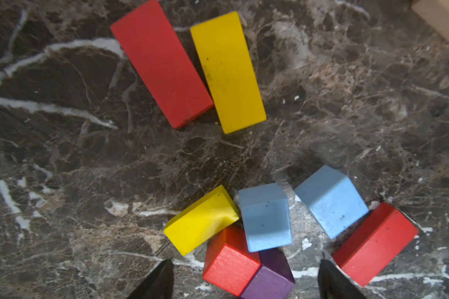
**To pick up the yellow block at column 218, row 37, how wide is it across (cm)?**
3 centimetres

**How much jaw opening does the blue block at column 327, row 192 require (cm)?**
3 centimetres

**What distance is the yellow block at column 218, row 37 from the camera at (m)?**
0.11 metres

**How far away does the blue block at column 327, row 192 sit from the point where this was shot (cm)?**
11 centimetres

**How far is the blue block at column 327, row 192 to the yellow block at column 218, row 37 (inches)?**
4 inches

